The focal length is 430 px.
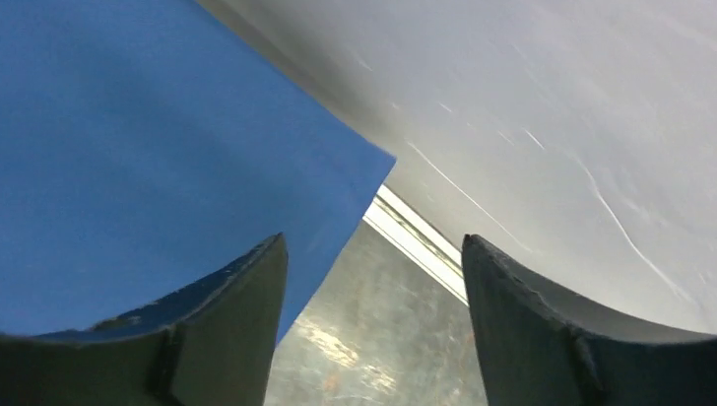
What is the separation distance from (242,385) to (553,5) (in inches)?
5.29

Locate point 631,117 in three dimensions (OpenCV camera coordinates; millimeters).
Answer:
(92, -29, 138)

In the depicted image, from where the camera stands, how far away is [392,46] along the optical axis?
0.592 feet

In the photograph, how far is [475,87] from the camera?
0.17 meters

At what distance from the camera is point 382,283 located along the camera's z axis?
0.30 metres

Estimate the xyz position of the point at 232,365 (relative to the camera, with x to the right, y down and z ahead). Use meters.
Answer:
(-0.028, 0.036, 0.096)

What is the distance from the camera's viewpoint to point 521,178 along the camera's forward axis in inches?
8.05

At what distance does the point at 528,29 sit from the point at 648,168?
0.231ft

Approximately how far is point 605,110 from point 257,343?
13.4 cm

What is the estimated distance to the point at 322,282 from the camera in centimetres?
28.9

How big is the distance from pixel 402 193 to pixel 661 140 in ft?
0.58

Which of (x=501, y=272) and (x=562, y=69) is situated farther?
(x=562, y=69)

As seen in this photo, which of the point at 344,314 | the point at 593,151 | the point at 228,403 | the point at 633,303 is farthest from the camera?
the point at 344,314

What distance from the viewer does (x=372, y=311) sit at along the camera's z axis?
11.81 inches

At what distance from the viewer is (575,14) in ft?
0.40

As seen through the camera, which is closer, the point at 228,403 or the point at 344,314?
the point at 228,403

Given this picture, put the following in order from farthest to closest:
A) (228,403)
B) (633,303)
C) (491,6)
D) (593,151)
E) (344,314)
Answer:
(344,314) > (633,303) > (593,151) > (491,6) > (228,403)

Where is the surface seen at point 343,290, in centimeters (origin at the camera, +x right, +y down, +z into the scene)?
(-1.0, 5.9, 29.3)

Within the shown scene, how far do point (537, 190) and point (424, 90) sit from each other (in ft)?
0.24

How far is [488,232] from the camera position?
272 millimetres

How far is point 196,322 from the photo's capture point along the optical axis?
0.255 ft

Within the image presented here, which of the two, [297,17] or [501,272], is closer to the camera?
[501,272]

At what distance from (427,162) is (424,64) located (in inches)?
2.98
